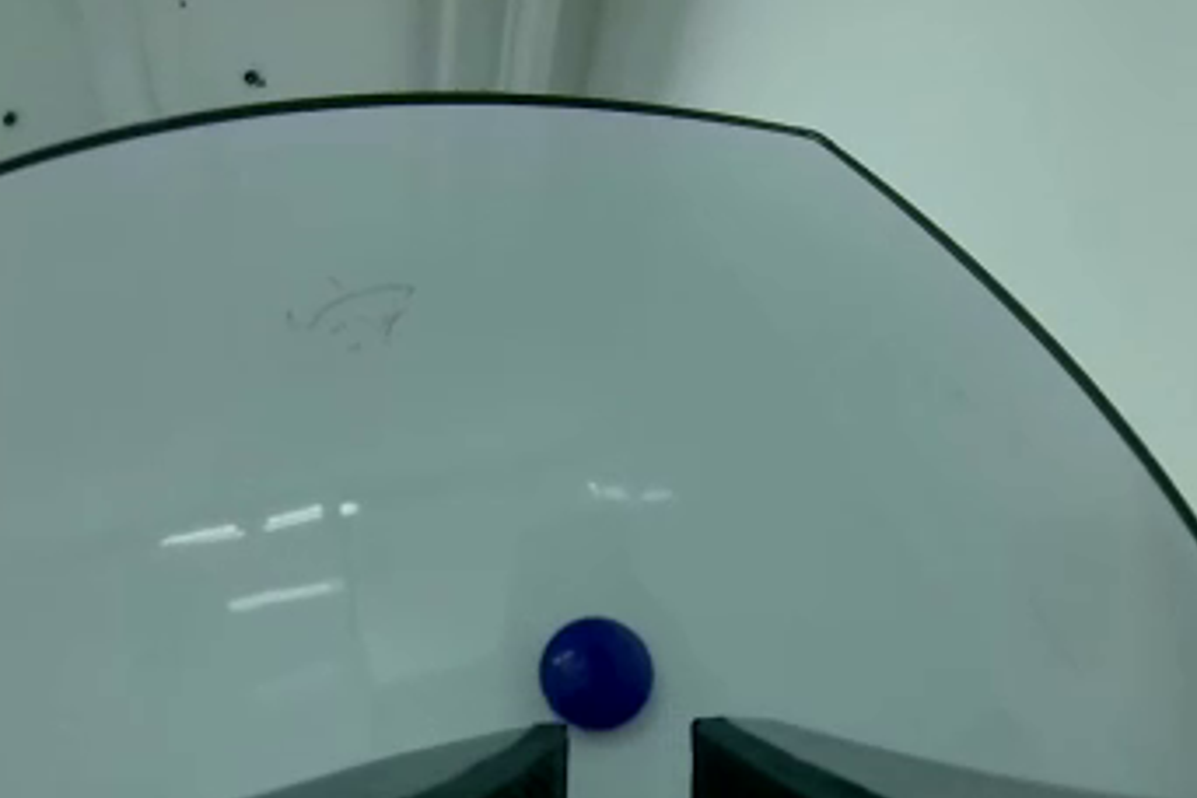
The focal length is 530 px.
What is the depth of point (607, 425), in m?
0.186
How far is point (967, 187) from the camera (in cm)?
75.5
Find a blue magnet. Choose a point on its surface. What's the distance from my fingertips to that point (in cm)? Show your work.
Where the fingertips would meet: pixel (654, 710), depth ≈ 11.0 cm
Blue magnet: pixel (596, 670), depth ≈ 12.6 cm
Forward = object depth - fingertip depth = 12.6 - 11.0 = 1.6 cm
Right of the fingertips ≈ -1.3 cm
Down from the fingertips ≈ -0.3 cm
Straight-line distance = √(forward² + right² + down²) = √(1.6² + (-1.3)² + (-0.3)²) = 2.1 cm
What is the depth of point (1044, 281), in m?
0.673
